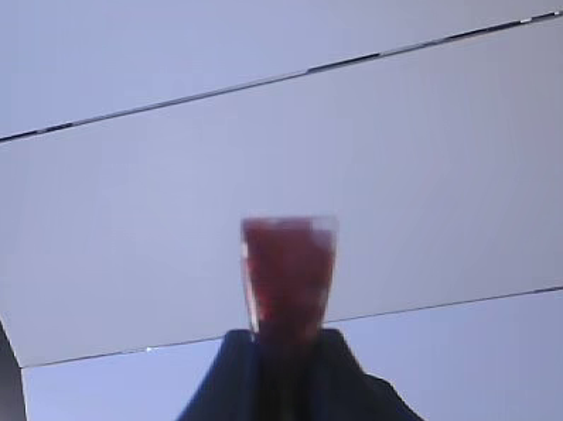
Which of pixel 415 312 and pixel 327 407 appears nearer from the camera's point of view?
pixel 327 407

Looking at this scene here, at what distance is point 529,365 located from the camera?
0.867 meters

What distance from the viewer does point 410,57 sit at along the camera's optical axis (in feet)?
2.462

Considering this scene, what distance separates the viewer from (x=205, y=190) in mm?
834

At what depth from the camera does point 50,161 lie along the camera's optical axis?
2.744ft

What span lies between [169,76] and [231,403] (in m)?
0.722

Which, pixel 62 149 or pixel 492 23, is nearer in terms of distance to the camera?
pixel 492 23

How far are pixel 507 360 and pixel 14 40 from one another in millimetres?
698

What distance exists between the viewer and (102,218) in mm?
862

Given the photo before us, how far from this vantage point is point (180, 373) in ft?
3.074

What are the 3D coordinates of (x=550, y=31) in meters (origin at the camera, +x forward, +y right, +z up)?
(0.729, 0.282, 0.188)

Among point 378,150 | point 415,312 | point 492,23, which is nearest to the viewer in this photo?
point 492,23

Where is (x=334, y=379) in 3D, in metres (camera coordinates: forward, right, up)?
(0.097, 0.007, -0.024)

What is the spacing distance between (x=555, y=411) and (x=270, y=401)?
0.862m

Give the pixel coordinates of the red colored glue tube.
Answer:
(287,269)

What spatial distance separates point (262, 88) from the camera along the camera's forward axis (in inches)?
30.61

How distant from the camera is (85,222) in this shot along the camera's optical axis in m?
0.866

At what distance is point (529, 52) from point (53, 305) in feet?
2.180
